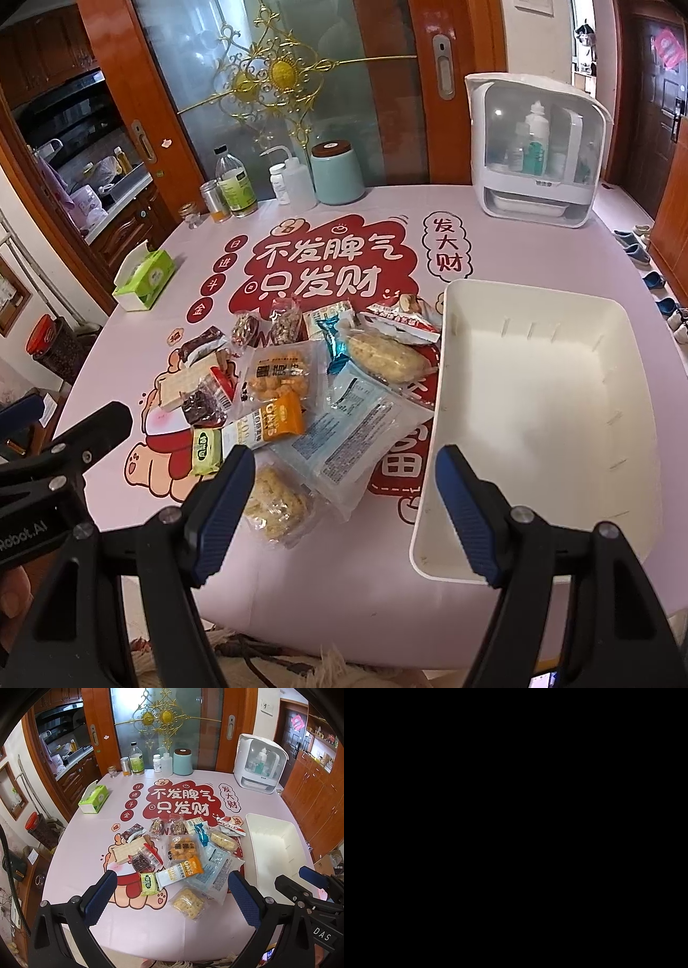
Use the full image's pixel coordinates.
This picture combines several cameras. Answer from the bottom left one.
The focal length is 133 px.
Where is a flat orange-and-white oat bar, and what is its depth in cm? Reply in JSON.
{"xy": [182, 872], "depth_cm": 31.7}
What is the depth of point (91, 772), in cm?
144.0
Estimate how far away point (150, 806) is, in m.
0.52
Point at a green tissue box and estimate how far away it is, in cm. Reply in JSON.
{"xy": [94, 799], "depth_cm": 47.5}
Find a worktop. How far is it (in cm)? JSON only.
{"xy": [86, 851], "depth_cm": 39.7}
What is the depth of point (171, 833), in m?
0.43
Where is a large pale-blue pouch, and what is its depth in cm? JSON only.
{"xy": [217, 871], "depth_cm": 32.3}
